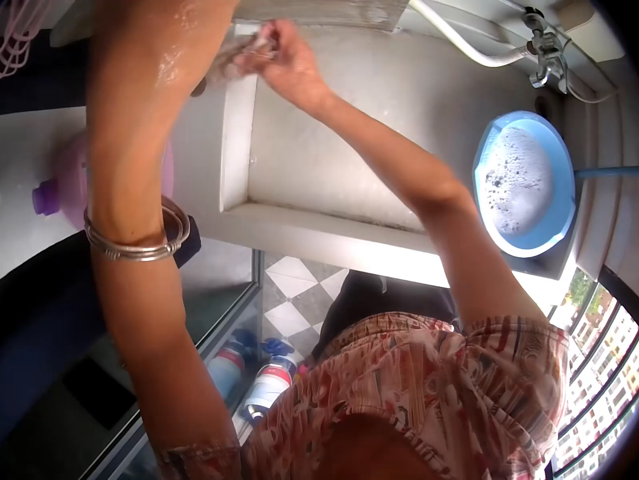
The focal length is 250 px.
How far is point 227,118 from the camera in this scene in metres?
0.38

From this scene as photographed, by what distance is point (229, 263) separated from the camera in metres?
1.75

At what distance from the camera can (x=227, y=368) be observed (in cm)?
168.1

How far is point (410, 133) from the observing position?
1.482 feet

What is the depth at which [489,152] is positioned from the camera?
1.037 ft

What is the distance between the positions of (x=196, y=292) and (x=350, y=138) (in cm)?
226.0

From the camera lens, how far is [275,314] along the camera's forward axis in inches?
71.07

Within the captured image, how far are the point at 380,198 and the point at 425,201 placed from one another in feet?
0.90

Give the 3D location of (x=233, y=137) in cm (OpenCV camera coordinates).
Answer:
(-16.6, -20.4, 43.6)

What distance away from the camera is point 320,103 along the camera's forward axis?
0.776 ft

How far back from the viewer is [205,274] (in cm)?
191.9

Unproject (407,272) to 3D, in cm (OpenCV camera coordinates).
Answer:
(14.8, 5.3, 39.0)

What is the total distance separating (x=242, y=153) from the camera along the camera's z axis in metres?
0.50

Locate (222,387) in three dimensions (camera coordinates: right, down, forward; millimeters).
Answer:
(-752, 1196, 1611)

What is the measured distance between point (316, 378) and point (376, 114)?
1.553 feet
